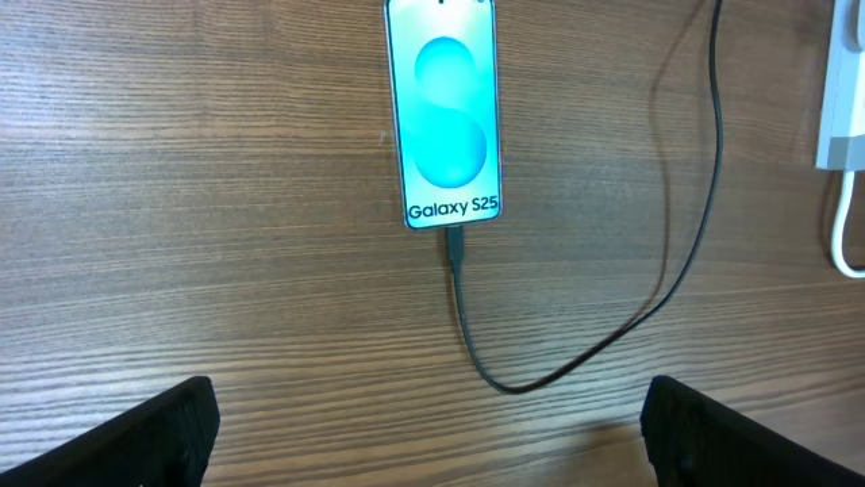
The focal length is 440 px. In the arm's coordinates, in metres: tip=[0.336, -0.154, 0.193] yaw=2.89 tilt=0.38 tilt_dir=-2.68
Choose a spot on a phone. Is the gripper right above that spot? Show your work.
Phone: pixel (439, 29)
Where the gripper would land: (340, 231)
Error right in the picture ≈ 0.063 m
Error up in the picture ≈ 0.127 m
Picture right, in the arm's axes = (cos(yaw), sin(yaw)) = (cos(2.89), sin(2.89)) = (-0.969, 0.249)
Picture up, in the arm's axes = (-sin(yaw), cos(yaw)) = (-0.249, -0.969)
Move = error right × picture right + error up × picture up = 0.063 × (-0.969, 0.249) + 0.127 × (-0.249, -0.969) = (-0.093, -0.107) m
Target = tip + move = (0.336, -0.154) + (-0.093, -0.107) = (0.243, -0.261) m
Length of the move = √((-0.093)² + (-0.107)²) = 0.142 m
Lined up (within 0.02 m)? 0.142 ≥ 0.02, so no
